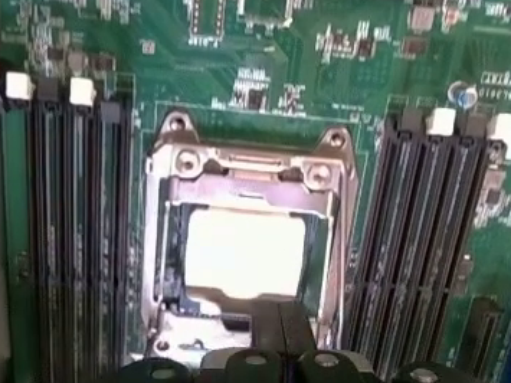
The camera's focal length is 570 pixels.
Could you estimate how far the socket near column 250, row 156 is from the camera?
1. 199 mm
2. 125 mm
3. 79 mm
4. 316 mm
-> 1.
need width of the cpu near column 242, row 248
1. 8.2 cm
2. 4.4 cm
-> 2.
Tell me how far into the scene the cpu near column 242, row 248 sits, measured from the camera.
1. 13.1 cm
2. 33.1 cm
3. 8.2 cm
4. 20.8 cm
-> 4.
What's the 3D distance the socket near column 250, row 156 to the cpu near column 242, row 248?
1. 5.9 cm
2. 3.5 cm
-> 2.
